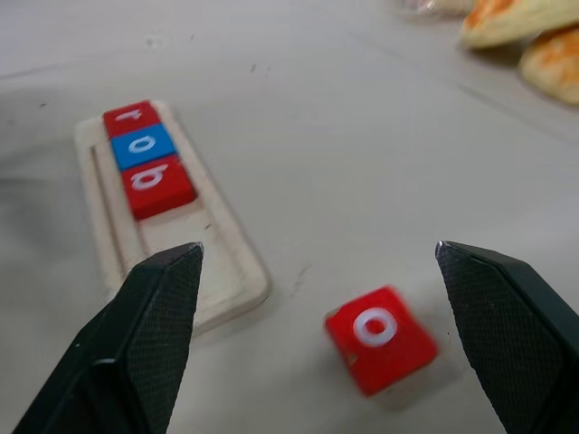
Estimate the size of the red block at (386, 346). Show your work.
Real size ≈ 3.1 cm
Edges: (359, 297), (403, 376)
Size in pixels = √((403 - 359)² + (376 - 297)²) = 90 px
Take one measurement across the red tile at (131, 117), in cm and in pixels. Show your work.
Real size ≈ 3.1 cm
Edges: (105, 126), (154, 110)
Size in pixels = √((154 - 105)² + (126 - 110)²) = 52 px
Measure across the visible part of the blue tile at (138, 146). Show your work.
Real size ≈ 3.1 cm
Edges: (115, 154), (169, 137)
Size in pixels = √((169 - 115)² + (154 - 137)²) = 57 px
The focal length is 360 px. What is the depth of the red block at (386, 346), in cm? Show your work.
Depth = focal length × real size / size in pixels = 360 × 3.1 / 90 = 12.4 cm
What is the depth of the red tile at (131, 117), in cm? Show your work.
Depth = focal length × real size / size in pixels = 360 × 3.1 / 52 = 21.5 cm
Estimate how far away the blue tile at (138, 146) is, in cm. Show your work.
Depth = focal length × real size / size in pixels = 360 × 3.1 / 57 = 19.6 cm
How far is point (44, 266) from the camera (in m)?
0.159
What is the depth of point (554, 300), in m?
0.066
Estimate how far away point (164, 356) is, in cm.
7.1
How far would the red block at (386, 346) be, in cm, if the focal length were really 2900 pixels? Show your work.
Depth = focal length × real size / size in pixels = 2900 × 3.1 / 90 = 99.9 cm
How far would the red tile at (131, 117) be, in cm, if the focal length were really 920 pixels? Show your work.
Depth = focal length × real size / size in pixels = 920 × 3.1 / 52 = 54.8 cm
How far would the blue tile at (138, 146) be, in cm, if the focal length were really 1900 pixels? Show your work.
Depth = focal length × real size / size in pixels = 1900 × 3.1 / 57 = 103.3 cm
